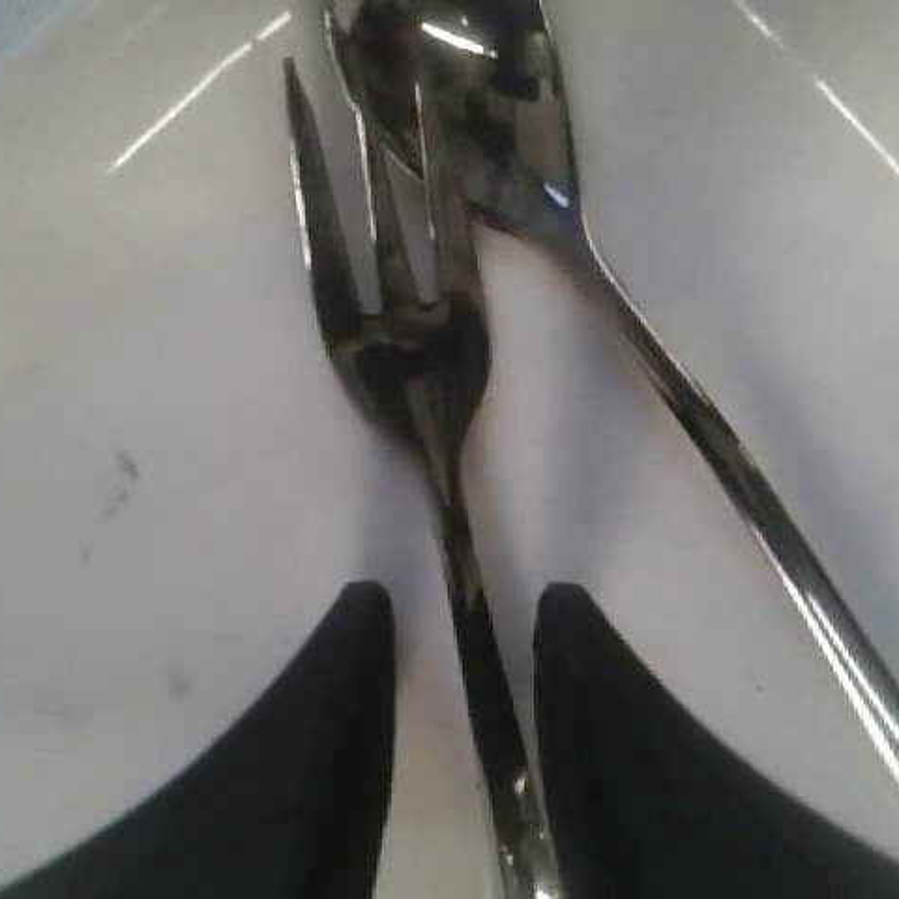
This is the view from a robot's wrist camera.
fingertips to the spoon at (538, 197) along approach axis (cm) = 2.3
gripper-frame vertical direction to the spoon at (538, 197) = up
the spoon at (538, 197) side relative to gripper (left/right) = right
